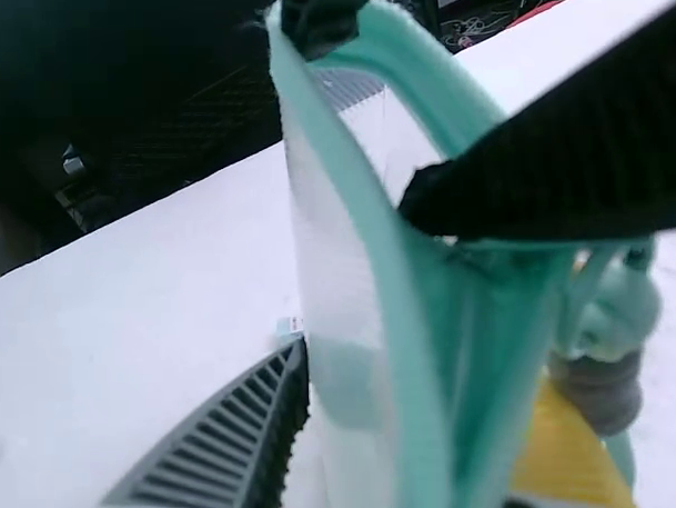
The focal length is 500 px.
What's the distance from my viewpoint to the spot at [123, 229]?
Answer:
45.6 centimetres.
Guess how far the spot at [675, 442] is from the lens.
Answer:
22.5 centimetres.
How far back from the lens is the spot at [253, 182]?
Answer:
46.1 centimetres.
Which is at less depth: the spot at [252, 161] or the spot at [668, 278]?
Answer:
The spot at [668, 278].
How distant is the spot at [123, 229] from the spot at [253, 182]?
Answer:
12.4 centimetres.
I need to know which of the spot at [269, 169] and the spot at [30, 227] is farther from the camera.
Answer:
The spot at [30, 227].
